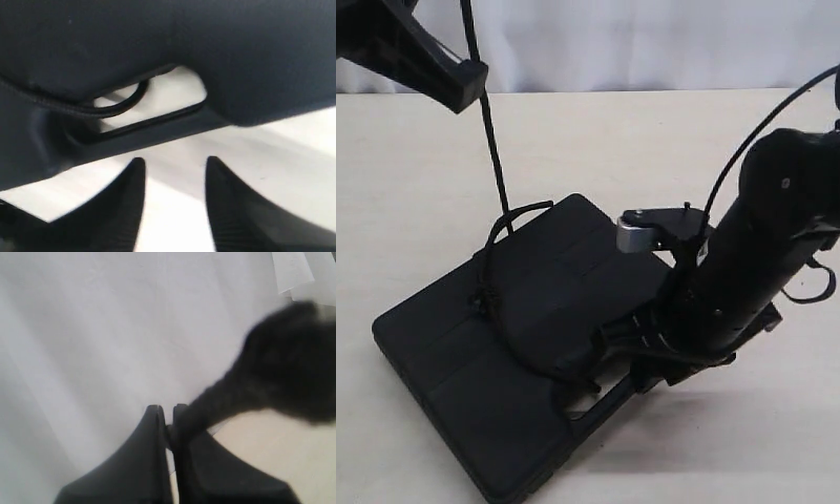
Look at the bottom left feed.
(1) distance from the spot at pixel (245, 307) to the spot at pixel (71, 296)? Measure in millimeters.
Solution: 491
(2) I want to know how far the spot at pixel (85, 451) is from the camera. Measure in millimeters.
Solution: 559
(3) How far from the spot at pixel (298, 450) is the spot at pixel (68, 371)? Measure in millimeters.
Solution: 526
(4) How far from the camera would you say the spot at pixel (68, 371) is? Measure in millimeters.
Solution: 532
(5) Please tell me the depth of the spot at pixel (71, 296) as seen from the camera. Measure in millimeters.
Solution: 529
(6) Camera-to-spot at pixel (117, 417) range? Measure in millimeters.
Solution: 591
